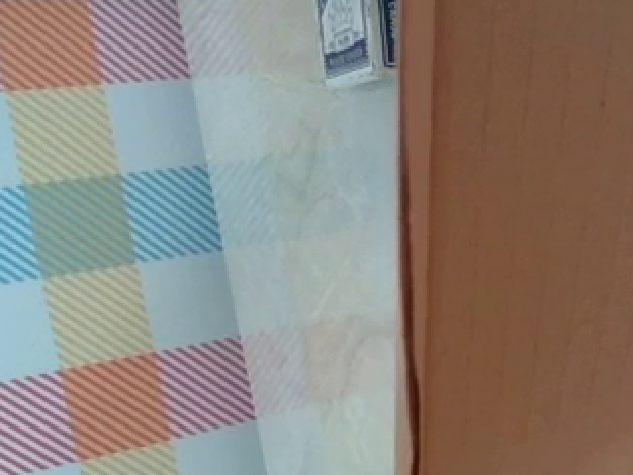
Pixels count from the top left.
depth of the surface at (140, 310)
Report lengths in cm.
about 78.3 cm
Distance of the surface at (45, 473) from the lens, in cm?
about 73.9 cm
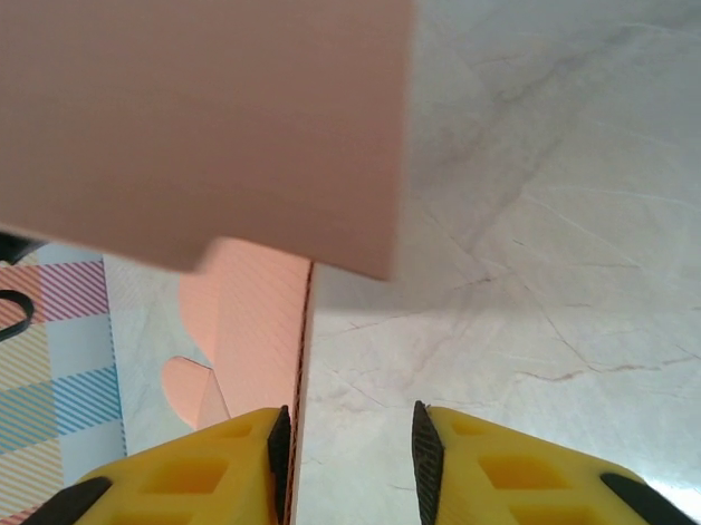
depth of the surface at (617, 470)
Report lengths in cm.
about 6.4 cm
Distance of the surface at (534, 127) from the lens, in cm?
about 18.9 cm
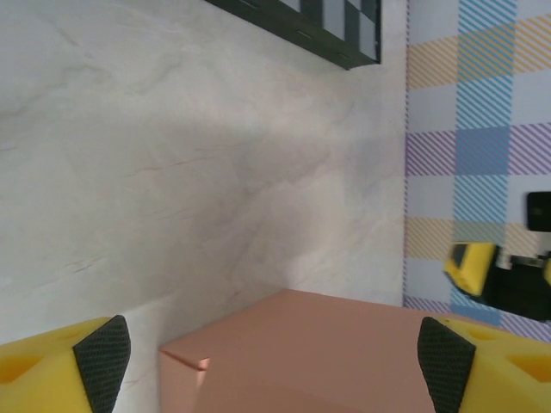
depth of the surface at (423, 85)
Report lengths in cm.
about 67.5 cm
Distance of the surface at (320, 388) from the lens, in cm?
about 16.1 cm
